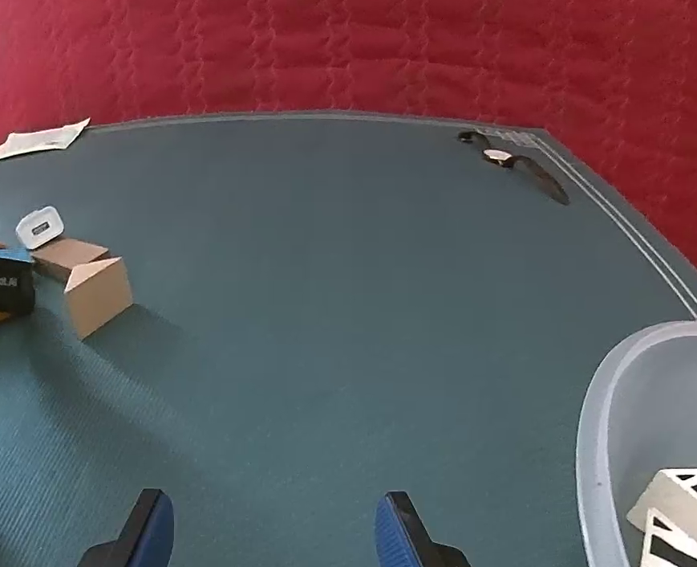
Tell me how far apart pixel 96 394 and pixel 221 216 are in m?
0.182

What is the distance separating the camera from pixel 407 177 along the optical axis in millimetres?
425

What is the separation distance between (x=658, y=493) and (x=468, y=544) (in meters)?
0.071

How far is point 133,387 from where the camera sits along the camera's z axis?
0.640ft

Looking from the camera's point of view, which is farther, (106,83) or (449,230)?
(106,83)

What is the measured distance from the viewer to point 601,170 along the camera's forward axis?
0.663 m

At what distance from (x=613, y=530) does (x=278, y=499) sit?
0.357 ft

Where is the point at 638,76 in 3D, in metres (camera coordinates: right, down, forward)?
(0.430, -0.316, 0.589)

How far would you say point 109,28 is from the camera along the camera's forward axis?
0.582 metres

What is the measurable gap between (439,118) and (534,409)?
0.522m

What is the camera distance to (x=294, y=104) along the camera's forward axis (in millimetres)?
645

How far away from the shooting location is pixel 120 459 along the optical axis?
0.161 meters

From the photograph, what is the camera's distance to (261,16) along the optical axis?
588 mm

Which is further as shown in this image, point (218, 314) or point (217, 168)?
point (217, 168)

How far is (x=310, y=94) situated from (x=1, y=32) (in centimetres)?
50.2

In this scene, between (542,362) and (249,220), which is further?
(249,220)

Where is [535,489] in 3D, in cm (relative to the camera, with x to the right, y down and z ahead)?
(7.2, 7.2, 16.3)

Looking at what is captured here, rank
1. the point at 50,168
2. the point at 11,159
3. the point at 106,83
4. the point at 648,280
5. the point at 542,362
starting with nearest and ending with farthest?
the point at 542,362 < the point at 648,280 < the point at 50,168 < the point at 11,159 < the point at 106,83

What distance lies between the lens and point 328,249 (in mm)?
306

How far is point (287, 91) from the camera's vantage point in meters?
0.637

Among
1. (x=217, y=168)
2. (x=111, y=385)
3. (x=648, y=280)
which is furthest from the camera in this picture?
(x=217, y=168)

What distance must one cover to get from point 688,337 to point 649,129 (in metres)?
0.586

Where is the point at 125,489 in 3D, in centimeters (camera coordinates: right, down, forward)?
(-7.8, 7.1, 15.1)
